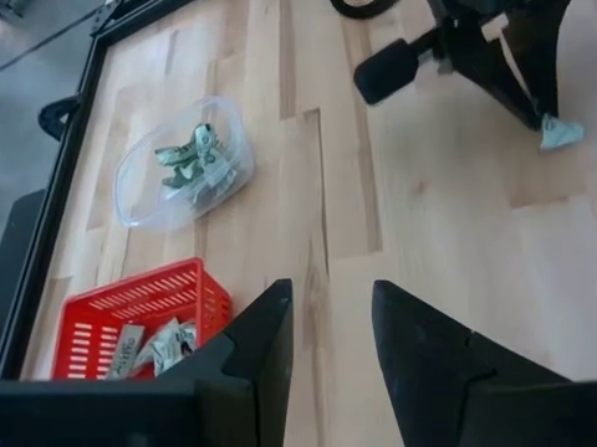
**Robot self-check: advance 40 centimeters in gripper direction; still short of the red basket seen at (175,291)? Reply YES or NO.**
NO

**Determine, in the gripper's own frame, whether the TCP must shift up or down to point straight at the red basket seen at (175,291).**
down

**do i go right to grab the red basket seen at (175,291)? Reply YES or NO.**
NO

